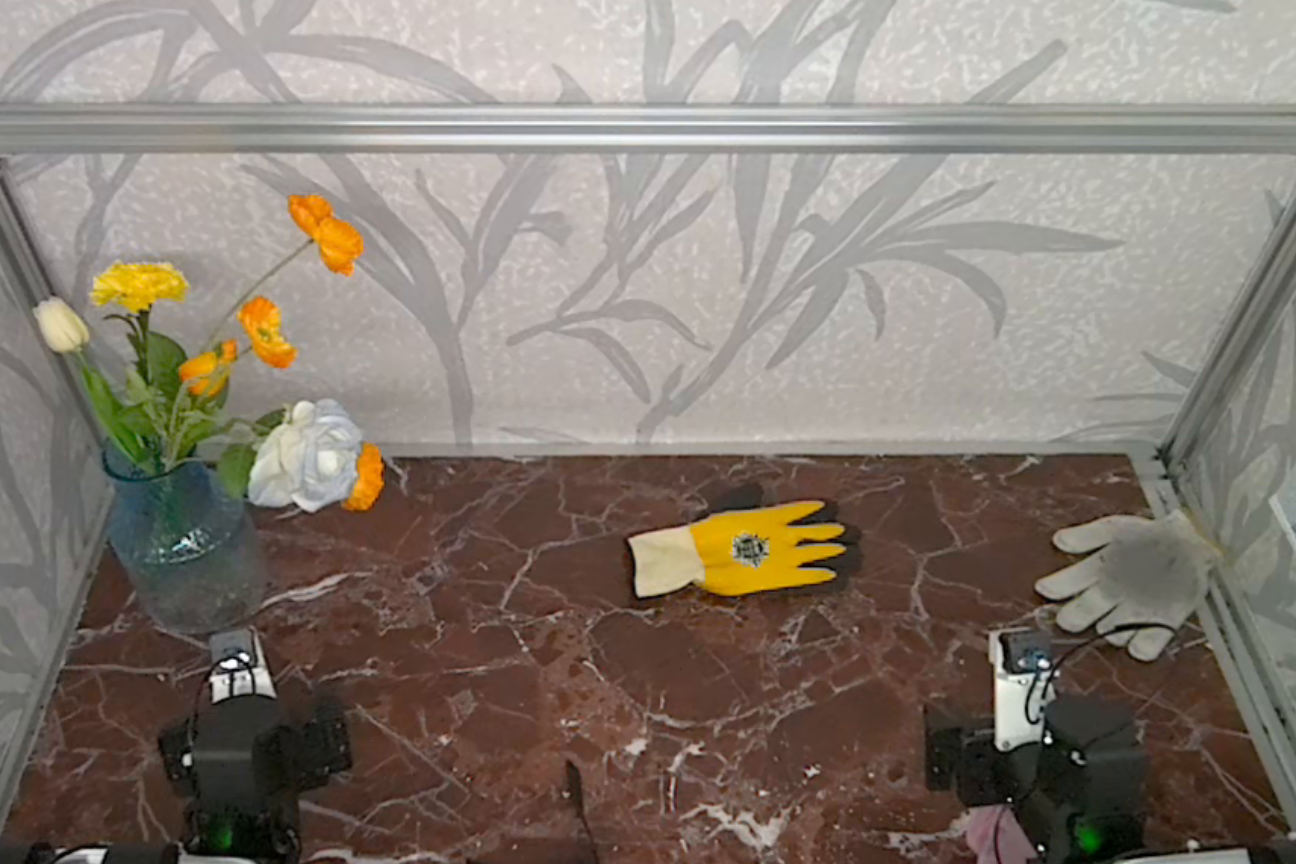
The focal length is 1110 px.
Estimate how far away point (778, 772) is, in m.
0.99
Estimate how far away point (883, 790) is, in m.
0.97
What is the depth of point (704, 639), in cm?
108.2
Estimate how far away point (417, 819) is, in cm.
95.8
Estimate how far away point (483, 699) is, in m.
1.03
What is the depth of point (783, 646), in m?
1.07
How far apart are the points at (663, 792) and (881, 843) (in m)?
0.19
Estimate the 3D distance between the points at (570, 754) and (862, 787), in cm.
25.9
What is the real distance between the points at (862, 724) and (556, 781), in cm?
28.5
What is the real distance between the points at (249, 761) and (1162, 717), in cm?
80.3
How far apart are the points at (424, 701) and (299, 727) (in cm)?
18.0
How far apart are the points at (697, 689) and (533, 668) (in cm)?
15.6
